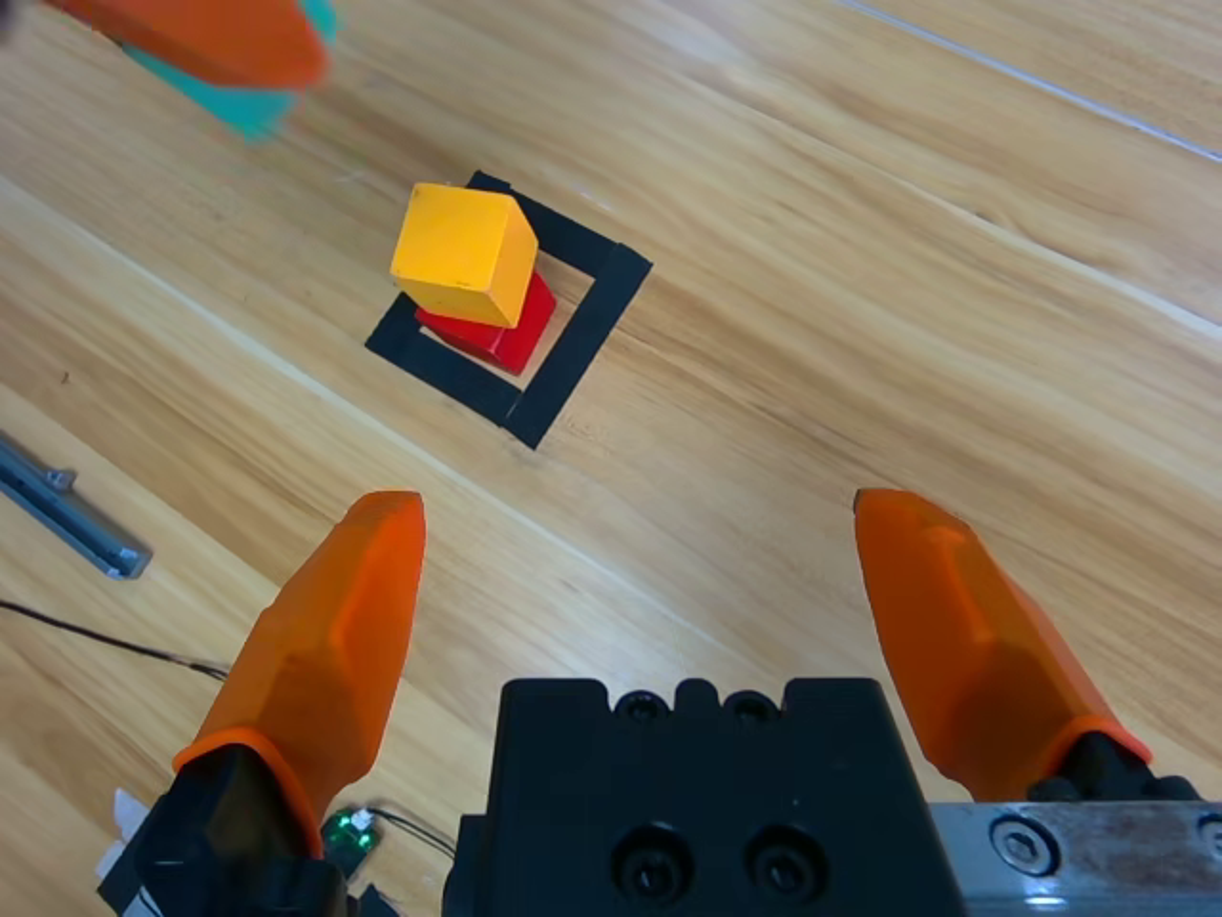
Question: how far is the grey metal bar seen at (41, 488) from the camera along each axis (x right, y down, z forward)? give three numbers in centimetres.
Answer: (-28.3, 0.7, 36.7)

